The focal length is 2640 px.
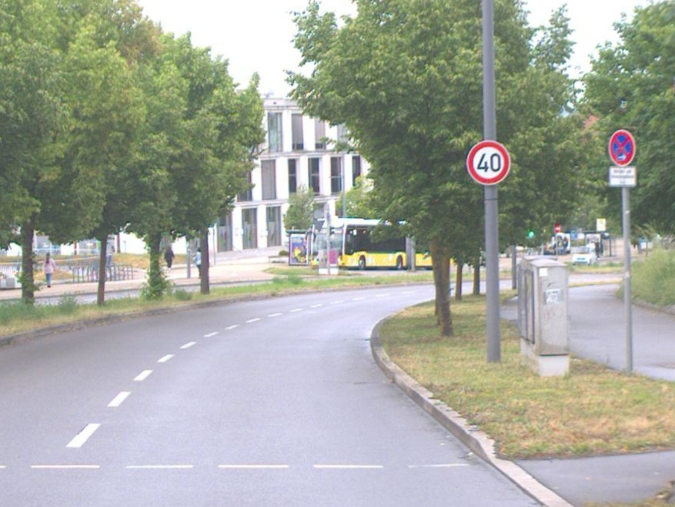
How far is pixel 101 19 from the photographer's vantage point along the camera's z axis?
178ft

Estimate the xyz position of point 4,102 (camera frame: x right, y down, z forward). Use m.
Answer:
(-4.89, -2.20, 38.64)

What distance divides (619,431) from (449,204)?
23.1 m

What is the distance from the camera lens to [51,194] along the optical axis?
54094 millimetres

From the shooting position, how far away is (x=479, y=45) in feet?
144

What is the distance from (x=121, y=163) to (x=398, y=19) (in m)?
15.3

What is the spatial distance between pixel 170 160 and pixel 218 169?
245 cm

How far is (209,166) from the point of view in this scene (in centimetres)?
7217

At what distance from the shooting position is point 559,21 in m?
46.3

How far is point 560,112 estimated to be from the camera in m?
44.3

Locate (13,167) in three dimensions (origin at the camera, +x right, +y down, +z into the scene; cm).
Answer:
(-565, -149, 4595)

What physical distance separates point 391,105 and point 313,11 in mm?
2843

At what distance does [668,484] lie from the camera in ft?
58.1

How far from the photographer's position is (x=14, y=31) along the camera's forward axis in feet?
150

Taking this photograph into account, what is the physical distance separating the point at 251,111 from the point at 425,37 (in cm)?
3623

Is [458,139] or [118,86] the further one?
[118,86]

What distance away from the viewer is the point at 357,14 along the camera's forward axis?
46740 millimetres

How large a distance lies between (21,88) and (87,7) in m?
9.74

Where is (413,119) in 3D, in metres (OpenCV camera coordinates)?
(1.26, -2.21, 44.09)
